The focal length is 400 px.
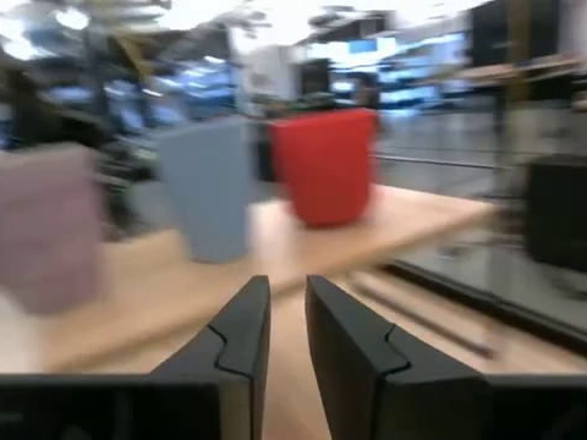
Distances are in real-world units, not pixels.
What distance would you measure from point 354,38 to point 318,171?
3.11m

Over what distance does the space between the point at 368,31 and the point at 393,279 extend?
2.98m

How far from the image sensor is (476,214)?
0.35m

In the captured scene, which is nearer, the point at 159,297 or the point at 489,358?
the point at 159,297

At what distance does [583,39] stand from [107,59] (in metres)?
3.08

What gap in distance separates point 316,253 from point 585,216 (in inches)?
53.86

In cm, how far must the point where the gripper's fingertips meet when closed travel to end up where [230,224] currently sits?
19.8

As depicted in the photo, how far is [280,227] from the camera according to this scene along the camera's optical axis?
0.39 m

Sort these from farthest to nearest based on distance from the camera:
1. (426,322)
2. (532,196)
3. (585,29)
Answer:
1. (585,29)
2. (532,196)
3. (426,322)

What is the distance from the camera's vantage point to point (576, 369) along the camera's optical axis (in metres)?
0.37

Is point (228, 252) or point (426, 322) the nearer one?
point (228, 252)

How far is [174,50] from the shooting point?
10.595ft

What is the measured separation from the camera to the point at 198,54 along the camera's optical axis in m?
3.24

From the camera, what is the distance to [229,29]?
3.25 metres

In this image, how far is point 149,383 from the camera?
32 mm

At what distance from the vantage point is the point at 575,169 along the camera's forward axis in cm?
133.5

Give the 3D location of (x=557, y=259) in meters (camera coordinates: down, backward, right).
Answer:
(0.135, -1.419, 0.885)

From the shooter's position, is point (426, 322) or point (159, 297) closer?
point (159, 297)

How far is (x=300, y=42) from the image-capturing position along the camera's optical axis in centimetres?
322.5

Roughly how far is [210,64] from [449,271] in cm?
316.5

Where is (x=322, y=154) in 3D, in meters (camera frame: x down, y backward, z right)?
(-0.058, -0.357, 0.024)

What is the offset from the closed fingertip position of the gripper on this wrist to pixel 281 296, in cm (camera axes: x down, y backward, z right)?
(3.0, -14.9, -0.8)

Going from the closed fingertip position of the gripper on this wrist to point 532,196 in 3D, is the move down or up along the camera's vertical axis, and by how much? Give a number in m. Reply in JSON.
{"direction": "up", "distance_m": 0.101}

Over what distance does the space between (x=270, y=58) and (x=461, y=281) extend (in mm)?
3110

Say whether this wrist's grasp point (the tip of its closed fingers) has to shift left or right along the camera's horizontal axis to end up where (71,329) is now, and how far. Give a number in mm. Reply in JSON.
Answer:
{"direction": "left", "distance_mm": 150}

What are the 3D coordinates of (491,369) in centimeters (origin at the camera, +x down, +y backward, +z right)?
(13.5, -37.3, 17.7)

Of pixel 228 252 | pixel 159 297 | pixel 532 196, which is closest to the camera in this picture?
pixel 159 297
